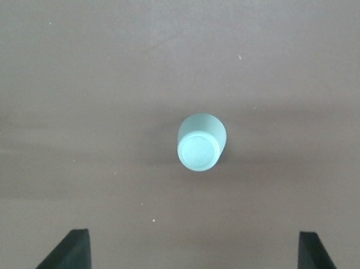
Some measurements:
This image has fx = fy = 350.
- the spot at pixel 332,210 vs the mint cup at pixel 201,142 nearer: the mint cup at pixel 201,142
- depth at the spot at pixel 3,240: 63.5cm
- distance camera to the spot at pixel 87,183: 59.4cm
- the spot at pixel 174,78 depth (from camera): 53.7cm
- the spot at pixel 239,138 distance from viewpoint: 54.6cm
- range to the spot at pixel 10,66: 56.3cm
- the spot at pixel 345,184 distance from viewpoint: 54.3cm
